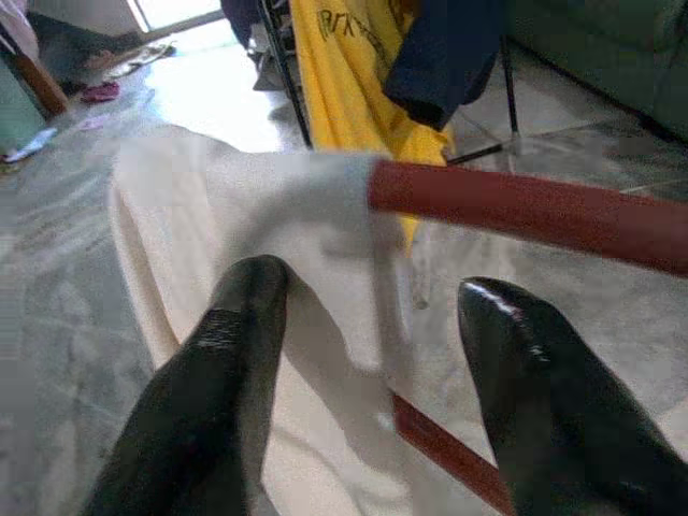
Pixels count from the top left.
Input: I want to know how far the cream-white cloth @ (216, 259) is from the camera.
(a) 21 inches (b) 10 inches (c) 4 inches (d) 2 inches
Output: (c) 4 inches
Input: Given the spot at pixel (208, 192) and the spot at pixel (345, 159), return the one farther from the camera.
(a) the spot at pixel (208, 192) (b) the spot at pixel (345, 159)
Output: (a) the spot at pixel (208, 192)
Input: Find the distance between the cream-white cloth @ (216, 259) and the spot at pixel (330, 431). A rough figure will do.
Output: 2 inches.
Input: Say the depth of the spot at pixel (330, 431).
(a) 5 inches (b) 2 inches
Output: (a) 5 inches
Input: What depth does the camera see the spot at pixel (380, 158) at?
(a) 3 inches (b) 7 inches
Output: (a) 3 inches
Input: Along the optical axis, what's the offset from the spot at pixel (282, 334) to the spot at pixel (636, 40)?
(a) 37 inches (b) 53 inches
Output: (a) 37 inches
